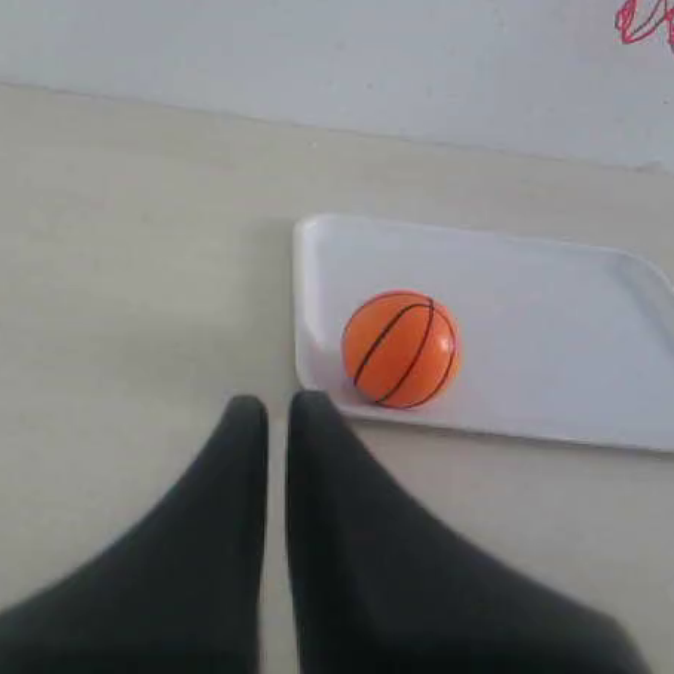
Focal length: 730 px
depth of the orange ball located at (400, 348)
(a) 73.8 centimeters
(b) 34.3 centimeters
(b) 34.3 centimeters
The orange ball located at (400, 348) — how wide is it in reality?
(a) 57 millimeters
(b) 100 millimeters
(a) 57 millimeters
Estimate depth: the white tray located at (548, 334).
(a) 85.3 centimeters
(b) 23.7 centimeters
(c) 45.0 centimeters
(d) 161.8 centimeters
(c) 45.0 centimeters
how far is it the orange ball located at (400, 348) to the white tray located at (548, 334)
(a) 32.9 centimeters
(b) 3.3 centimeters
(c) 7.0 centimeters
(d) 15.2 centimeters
(d) 15.2 centimeters
